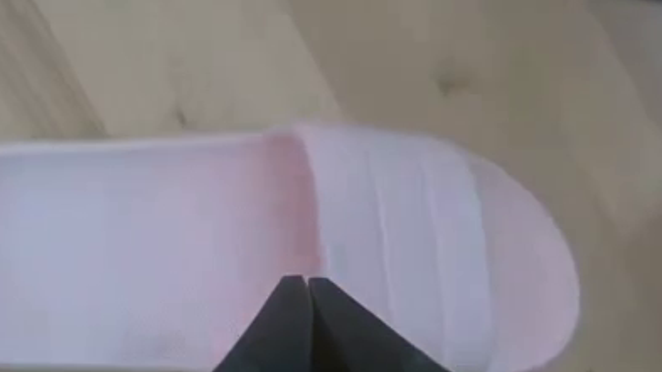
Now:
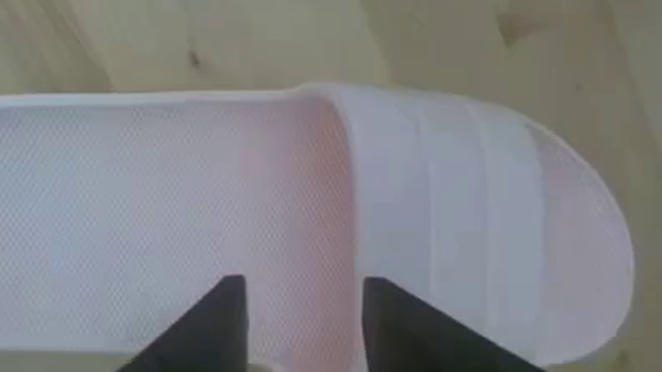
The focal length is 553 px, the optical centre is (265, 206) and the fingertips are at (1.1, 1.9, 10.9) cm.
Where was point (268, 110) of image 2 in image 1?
[243, 148]
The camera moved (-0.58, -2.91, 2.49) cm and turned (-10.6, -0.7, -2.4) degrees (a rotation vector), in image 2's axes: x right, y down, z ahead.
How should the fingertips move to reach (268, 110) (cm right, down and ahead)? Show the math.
In image 1: (243, 148)
Lens distortion: small
Corrected for the turn = (243, 148) rotated by (10.6, 0.7, 2.4) degrees = (254, 41)
Shift in y = 41 − 110 = -69 px
Pixels from centre = 41 − 206 = -165 px
Depth = (focal length × move down − pixels from centre × move ahead) ÷ shift = (553 × (-2.91) − (-165) × 2.49) ÷ (-69) = (-1609.23 − (-410.85)) ÷ (-69) = -1198.38 ÷ (-69) = 17.4 cm
Right of the camera = (x − centre x) × depth ÷ focal length = (268 − 265) × 17.4 ÷ 553 = 0.1 cm
Down from the camera = (y − centre y) × depth ÷ focal length = (110 − 206) × 17.4 ÷ 553 = -3.0 cm
Offset = (right, down, depth) − fingertips = (0.1, -3.0, 17.4) − (1.1, 1.9, 10.9) = (-1.0, -4.9, 6.5) cm
Between the fingers? no
